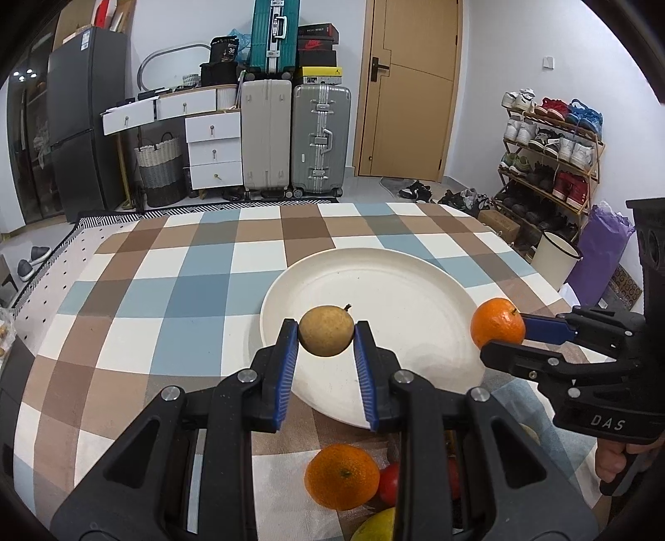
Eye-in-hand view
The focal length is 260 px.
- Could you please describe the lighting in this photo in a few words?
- Bright, even indoor lighting
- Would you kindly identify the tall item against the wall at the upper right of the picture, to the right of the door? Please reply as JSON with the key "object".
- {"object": "shoe rack"}
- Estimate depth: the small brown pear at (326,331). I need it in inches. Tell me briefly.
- Somewhere near 4.7 inches.
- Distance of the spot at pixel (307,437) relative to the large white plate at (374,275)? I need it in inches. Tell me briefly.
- Best guess: 8.8 inches.
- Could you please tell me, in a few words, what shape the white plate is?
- Round and flat
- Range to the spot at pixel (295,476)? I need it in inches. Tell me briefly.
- Looks like 5.6 inches.
